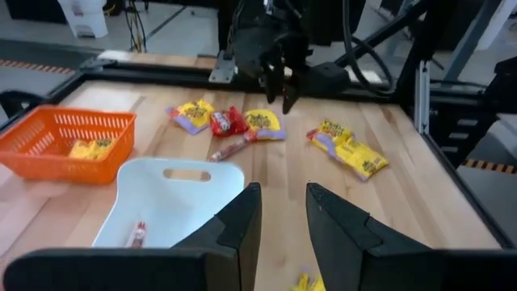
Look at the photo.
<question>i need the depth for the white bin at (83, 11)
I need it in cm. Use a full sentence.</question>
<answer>The z-distance from the camera to the white bin at (83, 11) is 294.2 centimeters.</answer>
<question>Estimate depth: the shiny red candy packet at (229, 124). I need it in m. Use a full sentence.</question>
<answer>The shiny red candy packet at (229, 124) is at a depth of 0.469 meters.</answer>
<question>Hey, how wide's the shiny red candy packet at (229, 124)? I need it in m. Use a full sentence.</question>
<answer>A gripper closing on the shiny red candy packet at (229, 124) needs an opening of about 0.063 meters.</answer>
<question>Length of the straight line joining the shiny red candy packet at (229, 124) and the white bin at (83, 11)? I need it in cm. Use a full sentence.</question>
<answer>A straight line from the shiny red candy packet at (229, 124) to the white bin at (83, 11) would be 349.6 centimeters long.</answer>
